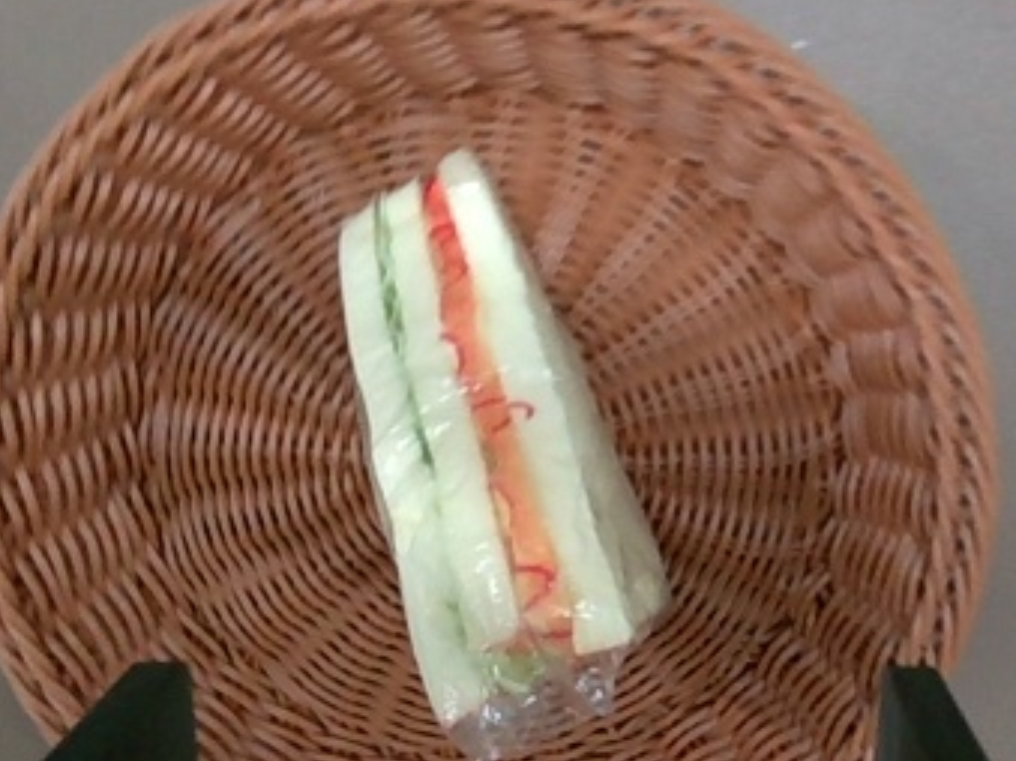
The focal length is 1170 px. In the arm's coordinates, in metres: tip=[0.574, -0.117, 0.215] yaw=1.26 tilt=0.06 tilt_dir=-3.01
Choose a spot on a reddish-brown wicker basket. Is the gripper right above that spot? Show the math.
Reddish-brown wicker basket: pixel (160, 489)
Where the gripper would land: (589, 487)
Offset right in the image ≈ -0.142 m
Offset up in the image ≈ -0.025 m
Image right, in the arm's axes = (cos(yaw), sin(yaw)) = (cos(1.26), sin(1.26)) = (0.306, 0.952)
Image up, in the arm's axes = (-sin(yaw), cos(yaw)) = (-0.952, 0.306)
Move = offset right * image right + offset up * image up = -0.142 * (0.306, 0.952) + (-0.025) * (-0.952, 0.306) = (-0.020, -0.143) m
Goal = tip + move = (0.574, -0.117) + (-0.020, -0.143) = (0.554, -0.260) m
Length of the move = sqrt((-0.020)^2 + (-0.143)^2) = 0.144 m
Lined up (within 0.02 m)? 0.144 >= 0.02, so no
